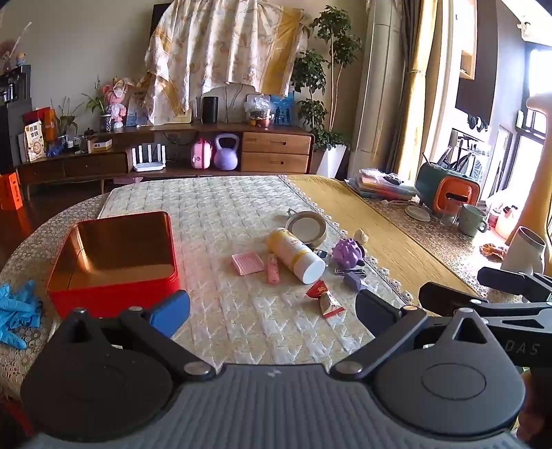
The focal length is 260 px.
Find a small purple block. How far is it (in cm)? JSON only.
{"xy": [351, 279], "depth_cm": 38.7}
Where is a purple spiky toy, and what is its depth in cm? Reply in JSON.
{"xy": [347, 253], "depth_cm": 41.2}
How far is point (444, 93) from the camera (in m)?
1.424
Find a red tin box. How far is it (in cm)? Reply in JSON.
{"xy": [114, 264], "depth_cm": 37.2}
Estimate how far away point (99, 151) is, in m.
1.526
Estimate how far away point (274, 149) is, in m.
1.797
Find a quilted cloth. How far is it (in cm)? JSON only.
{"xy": [242, 318], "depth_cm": 31.8}
